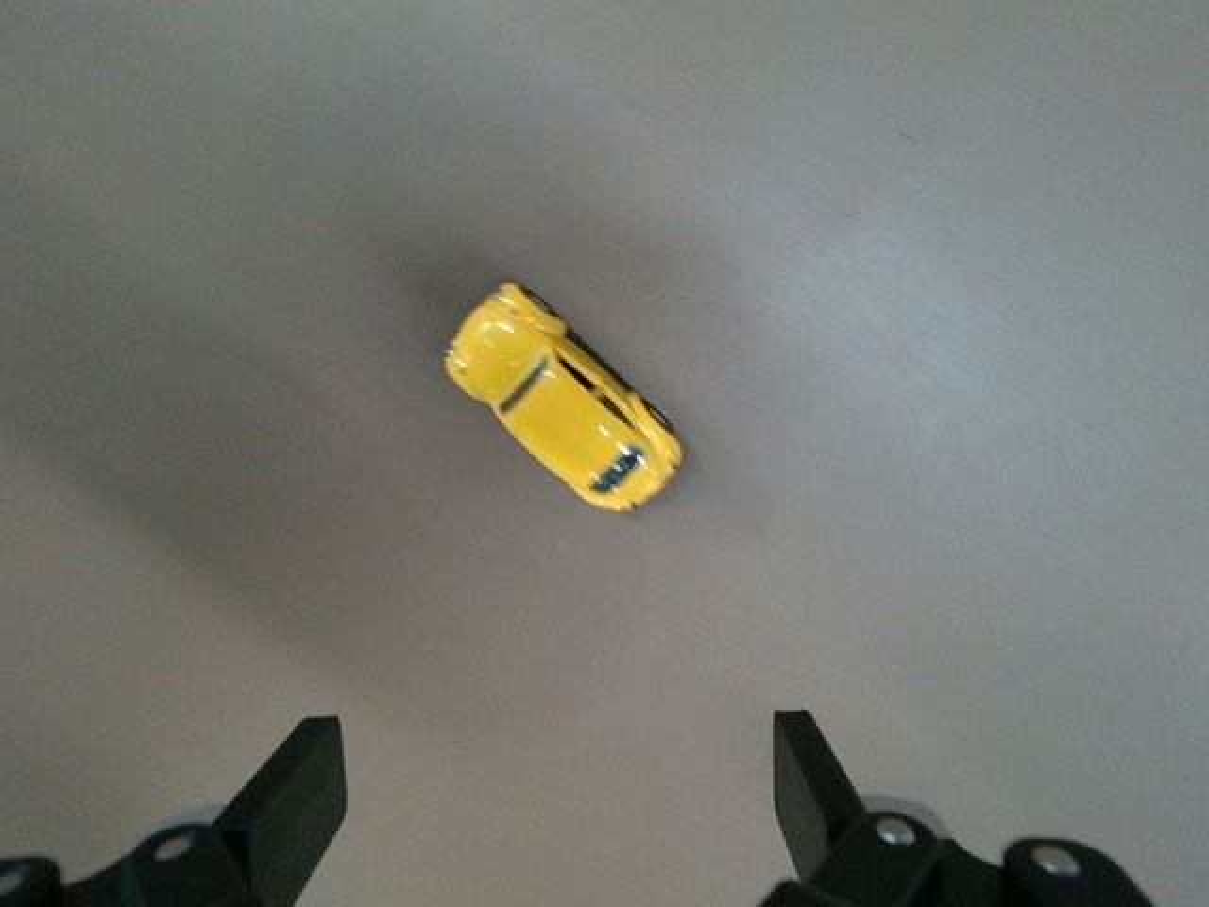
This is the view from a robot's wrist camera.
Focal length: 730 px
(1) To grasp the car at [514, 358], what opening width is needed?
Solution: 46 millimeters
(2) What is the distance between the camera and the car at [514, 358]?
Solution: 284 millimeters
